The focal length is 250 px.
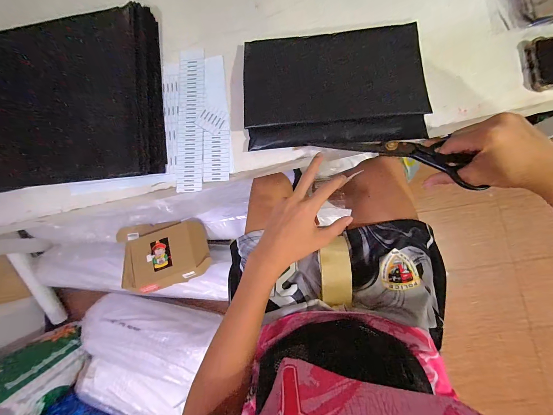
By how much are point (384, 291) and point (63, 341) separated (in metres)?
1.459

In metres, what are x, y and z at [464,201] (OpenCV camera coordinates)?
(0.943, -0.029, 1.235)

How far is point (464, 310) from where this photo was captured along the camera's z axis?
1.216 meters

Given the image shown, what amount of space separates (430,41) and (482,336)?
1.391 meters

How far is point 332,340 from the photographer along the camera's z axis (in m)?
0.397

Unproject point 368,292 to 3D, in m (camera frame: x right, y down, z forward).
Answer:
(0.159, 0.147, 0.423)

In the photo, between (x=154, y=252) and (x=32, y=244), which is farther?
(x=32, y=244)

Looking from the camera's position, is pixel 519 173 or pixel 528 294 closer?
pixel 519 173

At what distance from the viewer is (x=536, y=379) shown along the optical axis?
1.056 meters

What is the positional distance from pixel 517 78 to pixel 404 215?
0.861 feet

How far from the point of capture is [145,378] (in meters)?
1.088

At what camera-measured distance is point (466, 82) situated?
379 mm

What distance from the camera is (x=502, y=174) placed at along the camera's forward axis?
0.286 meters

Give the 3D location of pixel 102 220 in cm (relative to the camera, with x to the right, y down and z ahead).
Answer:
(-78.5, 5.8, 110.9)

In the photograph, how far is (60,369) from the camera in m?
1.070

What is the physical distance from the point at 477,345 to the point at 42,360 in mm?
1954

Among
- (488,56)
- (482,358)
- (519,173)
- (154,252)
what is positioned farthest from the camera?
(482,358)

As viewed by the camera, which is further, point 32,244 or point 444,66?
point 32,244

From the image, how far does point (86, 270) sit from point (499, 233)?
6.529ft

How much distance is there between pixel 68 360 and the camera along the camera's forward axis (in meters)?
1.108

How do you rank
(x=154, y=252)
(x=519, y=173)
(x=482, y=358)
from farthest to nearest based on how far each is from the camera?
(x=482, y=358)
(x=154, y=252)
(x=519, y=173)

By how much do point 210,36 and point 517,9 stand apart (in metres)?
0.490

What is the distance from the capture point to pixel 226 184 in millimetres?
1016
